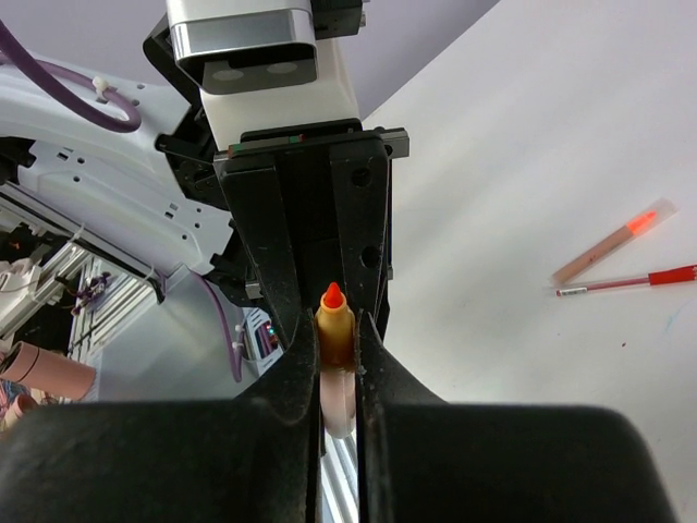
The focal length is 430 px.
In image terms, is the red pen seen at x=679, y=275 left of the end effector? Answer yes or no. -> No
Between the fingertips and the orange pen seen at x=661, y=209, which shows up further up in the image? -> The orange pen seen at x=661, y=209
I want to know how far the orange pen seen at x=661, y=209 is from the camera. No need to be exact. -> Roughly 374 millimetres
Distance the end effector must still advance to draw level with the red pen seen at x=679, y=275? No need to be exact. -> Roughly 128 millimetres
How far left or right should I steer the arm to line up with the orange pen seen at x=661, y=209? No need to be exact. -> 283 millimetres to the right
